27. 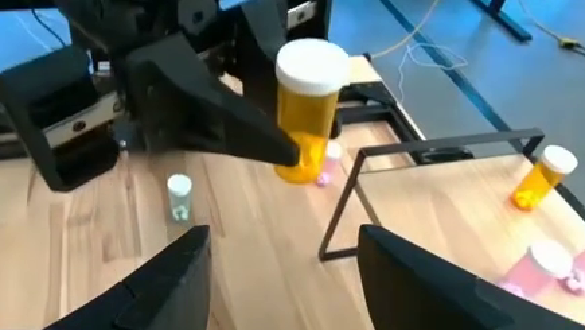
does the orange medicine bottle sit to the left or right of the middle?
Right.
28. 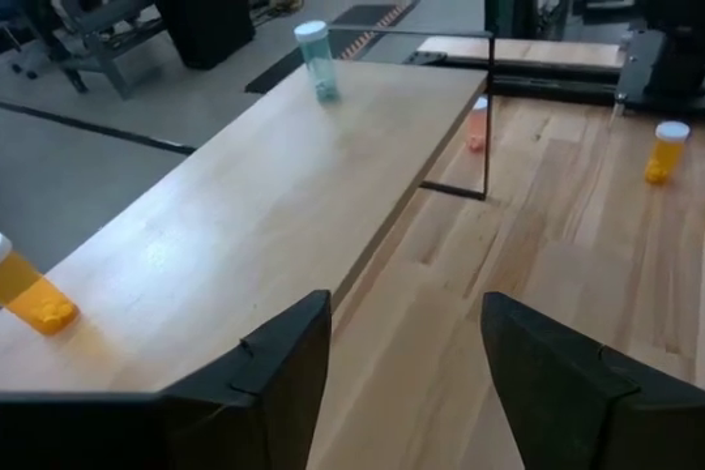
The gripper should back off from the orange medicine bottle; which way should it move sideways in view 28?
Right.
